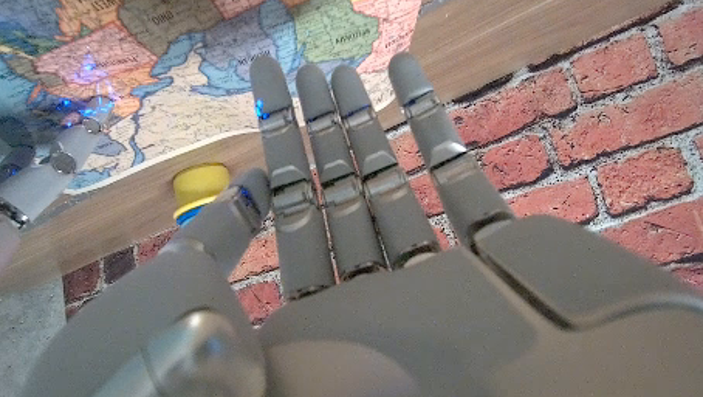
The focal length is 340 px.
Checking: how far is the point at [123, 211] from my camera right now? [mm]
450mm
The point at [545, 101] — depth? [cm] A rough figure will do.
51cm
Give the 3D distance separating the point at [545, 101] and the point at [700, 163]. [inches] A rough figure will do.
7in
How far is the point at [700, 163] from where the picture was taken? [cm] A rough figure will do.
47cm
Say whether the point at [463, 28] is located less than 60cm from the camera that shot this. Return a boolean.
true
